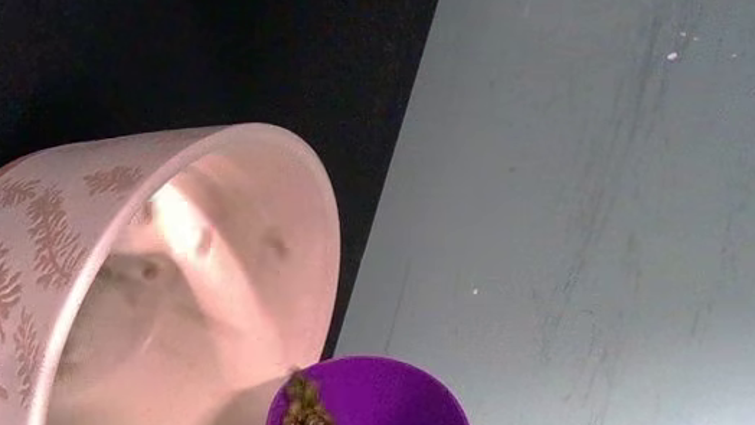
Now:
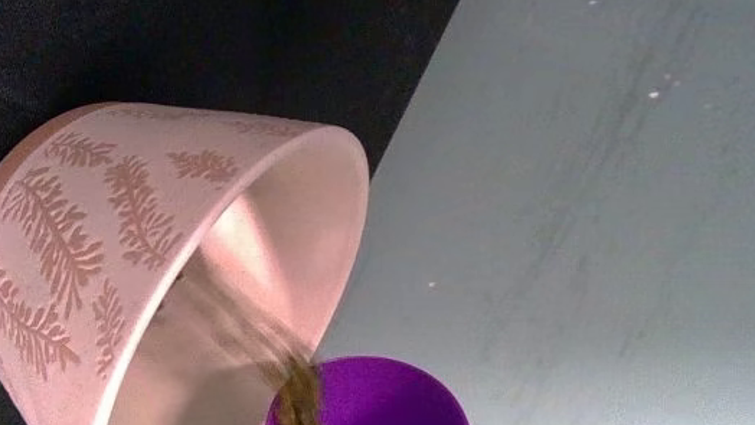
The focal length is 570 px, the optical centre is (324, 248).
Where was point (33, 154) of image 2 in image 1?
out of view
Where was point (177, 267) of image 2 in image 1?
[83, 281]
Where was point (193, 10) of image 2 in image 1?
[130, 46]
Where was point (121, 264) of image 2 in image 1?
[35, 290]
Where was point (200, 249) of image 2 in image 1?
[184, 281]
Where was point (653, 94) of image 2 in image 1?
[671, 55]
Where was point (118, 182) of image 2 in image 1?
[37, 212]
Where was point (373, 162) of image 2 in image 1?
[377, 172]
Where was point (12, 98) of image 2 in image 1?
out of view
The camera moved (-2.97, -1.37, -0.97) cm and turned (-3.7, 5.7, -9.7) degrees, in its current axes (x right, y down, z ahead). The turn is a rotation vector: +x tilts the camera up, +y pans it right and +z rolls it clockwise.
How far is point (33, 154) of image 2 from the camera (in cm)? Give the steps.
Match in image 1: out of view, so can't triangulate
Depth by eye ≈ 15.8 cm
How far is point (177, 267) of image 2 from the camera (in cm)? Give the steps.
Match in image 1: (83, 281)
Lens distortion: small
With the camera's turn undone = (83, 281) rotated by (3.7, -5.7, 9.7) degrees = (14, 197)
Disparity in x = 14 - 177 = -163 px
Pixels from centre = 14 - 324 = -310 px
Depth = (focal length × move right - pixels from centre × move ahead) / disparity = (570 × (-2.97) - (-310) × (-0.97)) / (-163) = (-1692.9 - 300.7) / (-163) = -1993.6 / (-163) = 12.2 cm
